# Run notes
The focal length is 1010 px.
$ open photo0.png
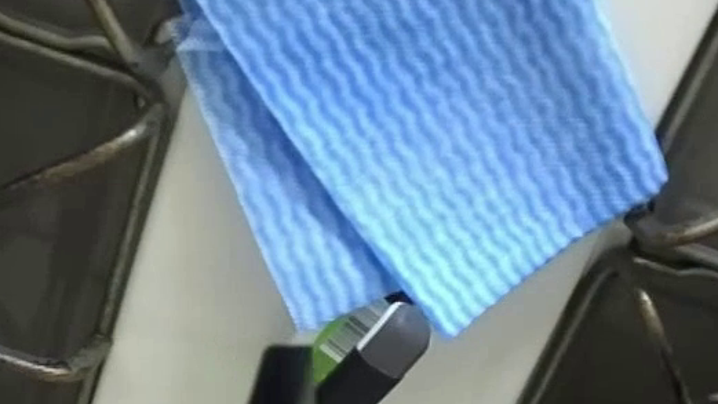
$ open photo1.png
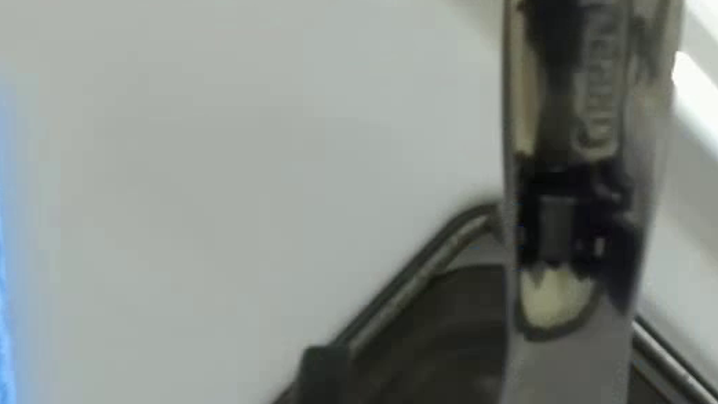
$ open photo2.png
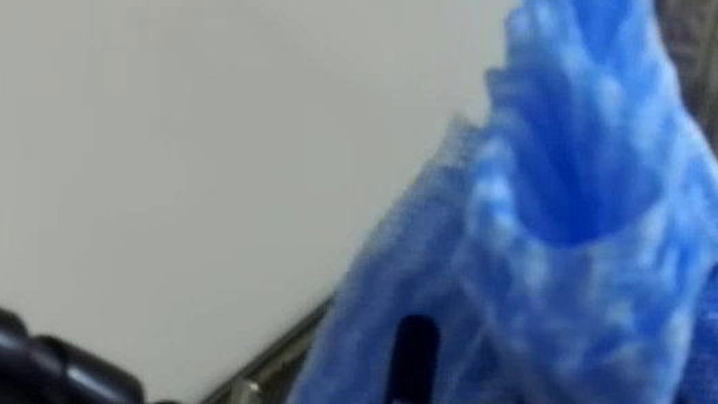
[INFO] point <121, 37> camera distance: 26.2 centimetres
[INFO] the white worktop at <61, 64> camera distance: 26.4 centimetres
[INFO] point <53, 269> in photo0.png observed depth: 40.5 centimetres
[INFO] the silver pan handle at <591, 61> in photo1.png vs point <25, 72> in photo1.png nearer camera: the silver pan handle at <591, 61> in photo1.png
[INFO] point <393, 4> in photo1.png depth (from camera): 26.8 centimetres
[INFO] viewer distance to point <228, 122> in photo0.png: 36.5 centimetres
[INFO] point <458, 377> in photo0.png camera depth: 41.6 centimetres
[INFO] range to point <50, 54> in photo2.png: 26.3 centimetres
